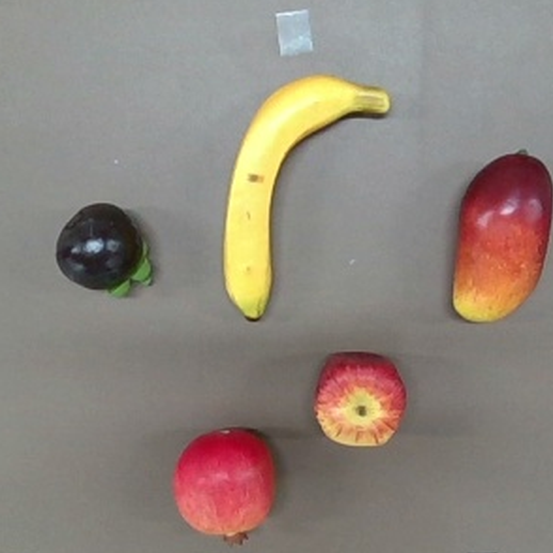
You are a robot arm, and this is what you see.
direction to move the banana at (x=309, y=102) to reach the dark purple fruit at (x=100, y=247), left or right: left
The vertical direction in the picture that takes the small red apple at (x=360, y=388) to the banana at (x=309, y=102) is up.
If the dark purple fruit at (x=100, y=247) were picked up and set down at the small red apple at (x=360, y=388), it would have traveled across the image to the right.
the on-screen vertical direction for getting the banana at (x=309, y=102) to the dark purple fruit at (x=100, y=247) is down
